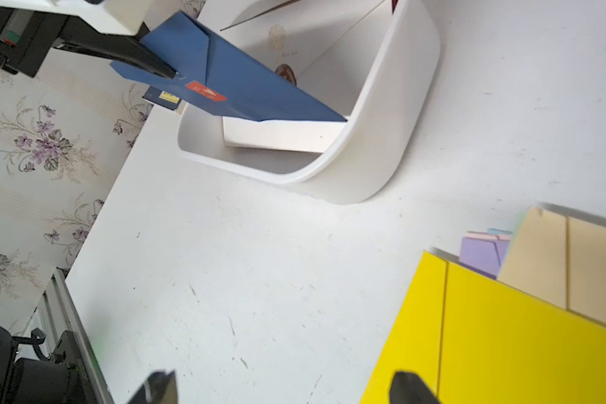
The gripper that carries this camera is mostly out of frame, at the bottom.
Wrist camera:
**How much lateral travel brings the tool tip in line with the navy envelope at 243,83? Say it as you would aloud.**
two centimetres left

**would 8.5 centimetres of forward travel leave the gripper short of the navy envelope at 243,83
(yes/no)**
yes

